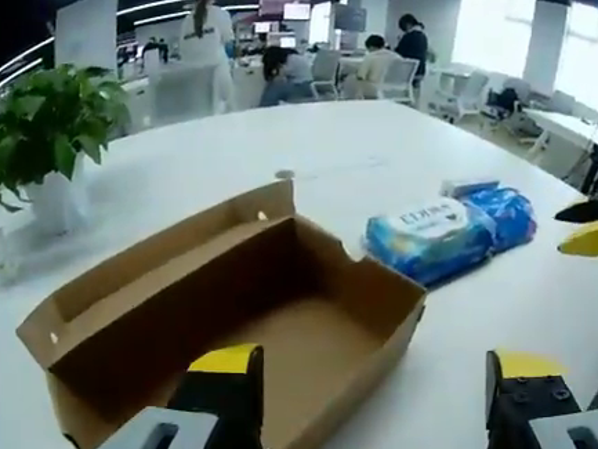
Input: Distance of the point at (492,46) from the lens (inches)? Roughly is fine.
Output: about 146 in
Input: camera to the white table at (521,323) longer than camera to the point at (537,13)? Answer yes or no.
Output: no
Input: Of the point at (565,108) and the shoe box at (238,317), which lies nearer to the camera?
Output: the shoe box at (238,317)
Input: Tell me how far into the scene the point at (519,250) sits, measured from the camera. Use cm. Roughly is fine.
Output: about 35 cm
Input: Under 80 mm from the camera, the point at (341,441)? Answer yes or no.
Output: no
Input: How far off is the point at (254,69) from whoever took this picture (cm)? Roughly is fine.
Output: about 274 cm
